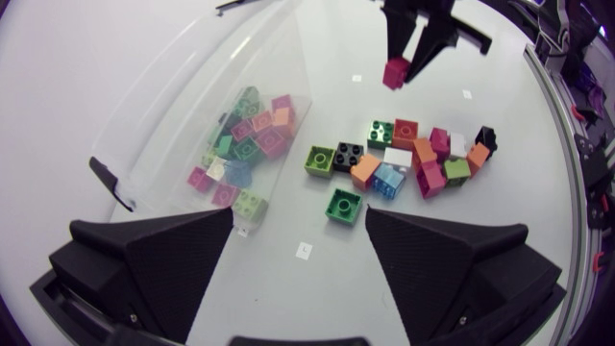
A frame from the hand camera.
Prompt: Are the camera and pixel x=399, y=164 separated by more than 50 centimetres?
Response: no

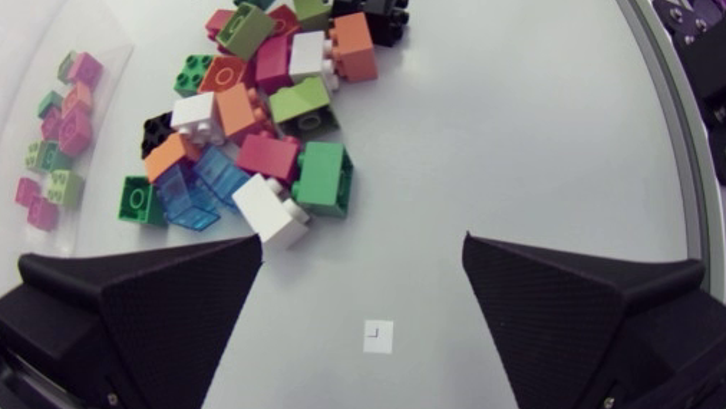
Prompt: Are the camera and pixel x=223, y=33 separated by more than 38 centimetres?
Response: no

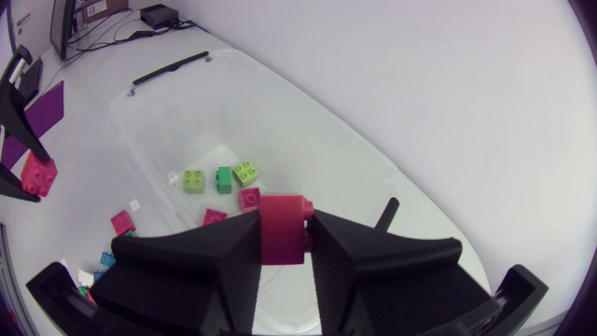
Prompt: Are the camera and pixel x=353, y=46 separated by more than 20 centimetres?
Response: yes

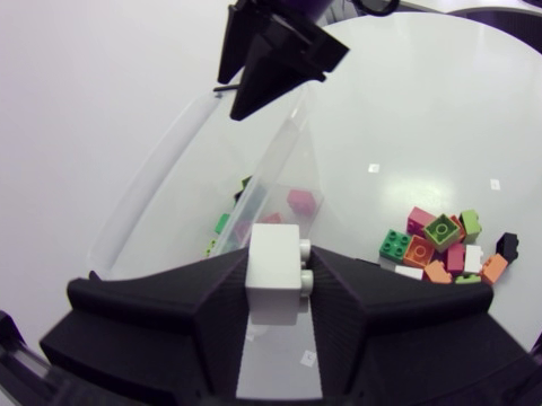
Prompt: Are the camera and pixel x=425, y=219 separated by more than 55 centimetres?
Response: no

